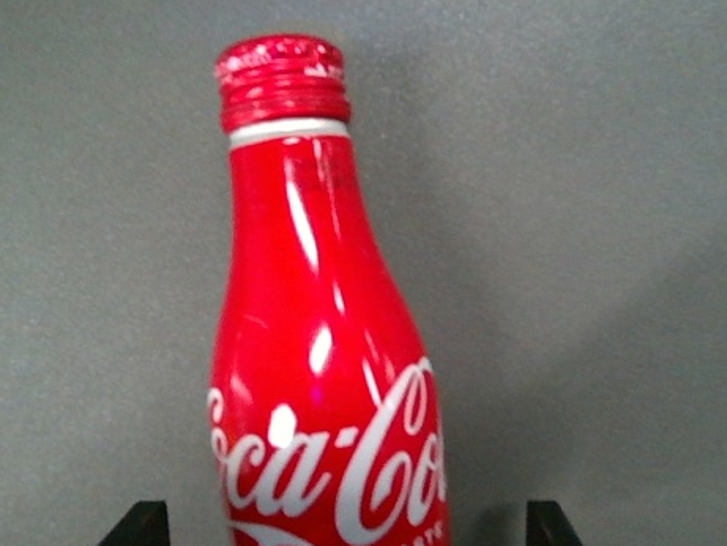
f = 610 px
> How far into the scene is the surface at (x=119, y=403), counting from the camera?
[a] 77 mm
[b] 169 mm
[b] 169 mm
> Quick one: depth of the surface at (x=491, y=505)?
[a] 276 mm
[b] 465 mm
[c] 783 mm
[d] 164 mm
[d] 164 mm
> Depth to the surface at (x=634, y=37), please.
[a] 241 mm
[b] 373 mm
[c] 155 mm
[c] 155 mm
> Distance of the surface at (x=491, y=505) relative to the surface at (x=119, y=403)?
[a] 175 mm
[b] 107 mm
[b] 107 mm
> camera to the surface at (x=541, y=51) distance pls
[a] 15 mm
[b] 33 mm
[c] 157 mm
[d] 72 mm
[c] 157 mm
